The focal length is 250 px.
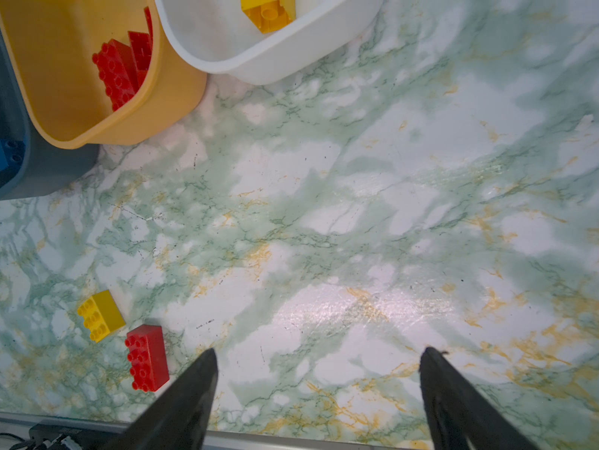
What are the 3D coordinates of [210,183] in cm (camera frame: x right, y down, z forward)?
(-8.6, -3.9, 25.5)

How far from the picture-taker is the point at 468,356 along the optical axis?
18.9 centimetres

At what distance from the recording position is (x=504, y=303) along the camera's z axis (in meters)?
0.176

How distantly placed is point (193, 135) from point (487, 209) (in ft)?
0.867

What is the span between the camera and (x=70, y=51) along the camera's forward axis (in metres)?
0.274

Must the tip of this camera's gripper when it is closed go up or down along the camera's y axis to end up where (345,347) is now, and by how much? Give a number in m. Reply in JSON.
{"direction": "down", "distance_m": 0.053}

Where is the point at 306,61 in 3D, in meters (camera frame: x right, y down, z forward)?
(0.006, -0.116, 0.188)

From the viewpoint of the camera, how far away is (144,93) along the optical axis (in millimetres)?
186

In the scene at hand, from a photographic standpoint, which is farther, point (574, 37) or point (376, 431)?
point (376, 431)

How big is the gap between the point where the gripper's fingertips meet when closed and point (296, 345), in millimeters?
158

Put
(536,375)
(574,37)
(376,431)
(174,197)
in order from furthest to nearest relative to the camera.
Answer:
(174,197) > (376,431) > (536,375) > (574,37)

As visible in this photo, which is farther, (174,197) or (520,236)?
(174,197)

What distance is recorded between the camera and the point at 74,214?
1.094 ft

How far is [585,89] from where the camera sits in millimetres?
146

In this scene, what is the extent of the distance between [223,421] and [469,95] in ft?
1.218

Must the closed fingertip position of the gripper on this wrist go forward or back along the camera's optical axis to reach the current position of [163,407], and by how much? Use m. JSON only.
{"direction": "back", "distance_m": 0.025}

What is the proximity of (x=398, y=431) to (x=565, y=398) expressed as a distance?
125 mm

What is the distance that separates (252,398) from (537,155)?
317 millimetres

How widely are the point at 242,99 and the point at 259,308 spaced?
0.610 feet

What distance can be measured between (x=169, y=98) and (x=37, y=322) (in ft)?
1.275

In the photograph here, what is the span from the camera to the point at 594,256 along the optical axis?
0.154m

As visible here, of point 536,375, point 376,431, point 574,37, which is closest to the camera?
point 574,37

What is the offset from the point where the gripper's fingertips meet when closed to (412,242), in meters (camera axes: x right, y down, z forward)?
(0.085, -0.036, 0.098)

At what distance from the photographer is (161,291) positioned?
296 millimetres

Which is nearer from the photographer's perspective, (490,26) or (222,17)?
(490,26)

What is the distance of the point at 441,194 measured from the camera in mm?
182

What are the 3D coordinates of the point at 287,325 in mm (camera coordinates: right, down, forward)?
(-10, 89, 242)
